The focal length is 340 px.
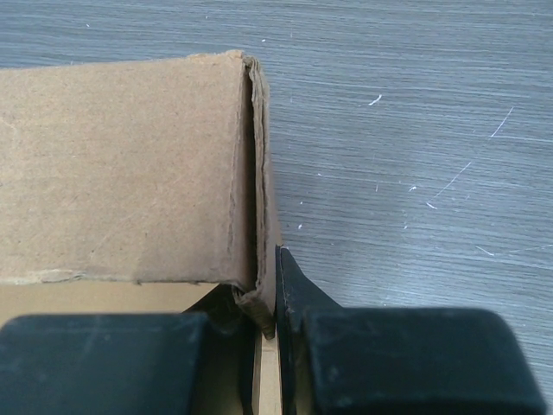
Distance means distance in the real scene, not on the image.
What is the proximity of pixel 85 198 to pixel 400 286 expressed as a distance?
0.717ft

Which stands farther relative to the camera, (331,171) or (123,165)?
(331,171)

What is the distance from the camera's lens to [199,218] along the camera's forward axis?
0.070 m

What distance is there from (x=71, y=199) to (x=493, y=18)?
31.5cm

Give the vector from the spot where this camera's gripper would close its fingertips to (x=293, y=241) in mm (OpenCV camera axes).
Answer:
(18, 4, 100)

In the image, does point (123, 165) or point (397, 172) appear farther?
point (397, 172)

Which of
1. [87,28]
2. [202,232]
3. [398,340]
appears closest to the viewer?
[398,340]

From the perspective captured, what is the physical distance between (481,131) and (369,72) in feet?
0.307

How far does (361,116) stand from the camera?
25.6 centimetres

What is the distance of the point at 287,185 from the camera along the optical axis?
25.6 cm

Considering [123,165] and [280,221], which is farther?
[280,221]

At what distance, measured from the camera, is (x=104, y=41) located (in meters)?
0.286

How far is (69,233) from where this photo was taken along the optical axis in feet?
0.228

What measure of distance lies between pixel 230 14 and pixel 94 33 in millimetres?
119

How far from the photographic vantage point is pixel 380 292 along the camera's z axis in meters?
0.239

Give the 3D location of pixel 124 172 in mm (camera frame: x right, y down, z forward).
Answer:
(-32, -9, 74)

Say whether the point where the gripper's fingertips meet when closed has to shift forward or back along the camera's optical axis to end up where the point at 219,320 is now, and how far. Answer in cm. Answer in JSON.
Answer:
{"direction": "back", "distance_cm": 7.5}

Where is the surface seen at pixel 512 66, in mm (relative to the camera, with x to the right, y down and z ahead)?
(179, -108, 250)

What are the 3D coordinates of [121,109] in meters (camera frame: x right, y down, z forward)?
(-0.035, -0.024, 0.080)

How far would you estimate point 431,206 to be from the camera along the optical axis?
0.243 metres

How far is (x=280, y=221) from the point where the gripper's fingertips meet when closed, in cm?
10.4

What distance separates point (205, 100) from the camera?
7.9 centimetres

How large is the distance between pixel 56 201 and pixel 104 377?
54 millimetres

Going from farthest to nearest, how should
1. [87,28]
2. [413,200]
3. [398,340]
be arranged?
[87,28], [413,200], [398,340]

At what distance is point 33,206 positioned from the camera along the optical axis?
0.238 ft

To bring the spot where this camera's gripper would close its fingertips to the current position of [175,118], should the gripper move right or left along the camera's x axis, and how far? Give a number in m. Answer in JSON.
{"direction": "left", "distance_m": 0.020}

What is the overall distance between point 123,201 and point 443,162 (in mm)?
237
